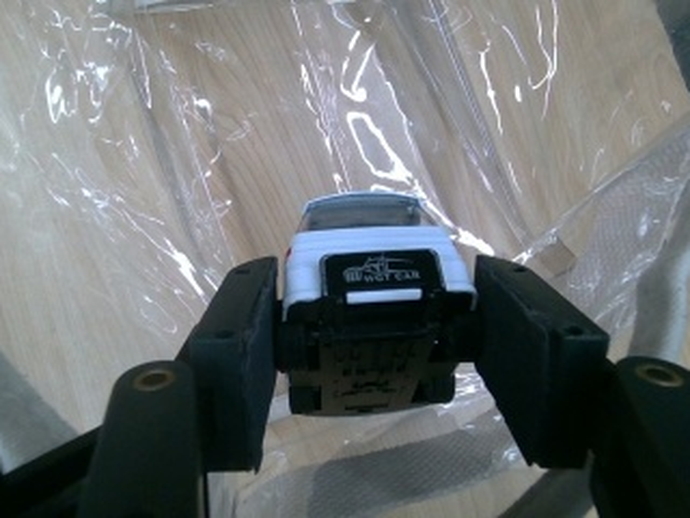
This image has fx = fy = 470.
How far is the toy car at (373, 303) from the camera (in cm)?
9.4
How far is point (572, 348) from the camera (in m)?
0.069
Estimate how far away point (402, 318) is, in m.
0.092
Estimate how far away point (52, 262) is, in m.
0.242
